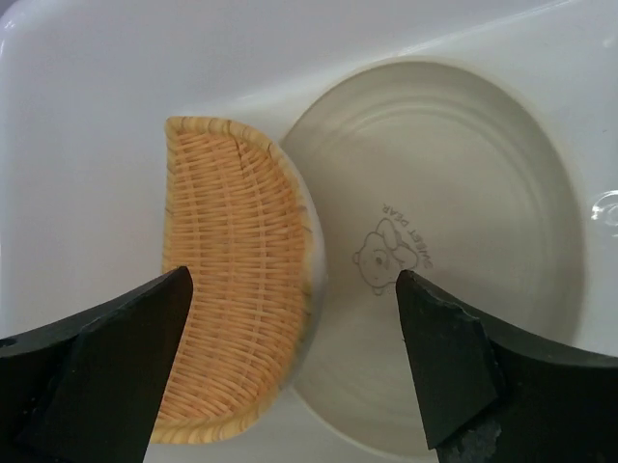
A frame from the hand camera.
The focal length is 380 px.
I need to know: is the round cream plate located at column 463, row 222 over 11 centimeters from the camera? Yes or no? yes
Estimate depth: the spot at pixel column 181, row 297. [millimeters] 137 millimeters
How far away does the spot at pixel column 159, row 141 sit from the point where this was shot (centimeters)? 26.9 centimeters
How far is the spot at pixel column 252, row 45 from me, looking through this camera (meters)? 0.269 meters
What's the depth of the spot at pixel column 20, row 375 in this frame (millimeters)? 62 millimeters
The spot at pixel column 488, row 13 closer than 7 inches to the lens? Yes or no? no
